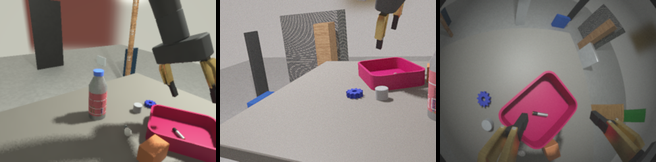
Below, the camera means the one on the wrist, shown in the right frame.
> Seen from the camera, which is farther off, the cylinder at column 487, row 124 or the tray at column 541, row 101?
The tray, by depth.
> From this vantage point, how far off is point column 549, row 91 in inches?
Point column 549, row 91 sits about 9.6 inches away.
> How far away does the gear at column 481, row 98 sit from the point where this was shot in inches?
Maybe 6.3 inches.
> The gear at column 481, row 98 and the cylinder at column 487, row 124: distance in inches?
I'd say 2.7 inches.
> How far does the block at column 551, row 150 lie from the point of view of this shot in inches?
I'd say 6.5 inches.
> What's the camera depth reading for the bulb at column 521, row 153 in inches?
I'd say 6.2 inches.
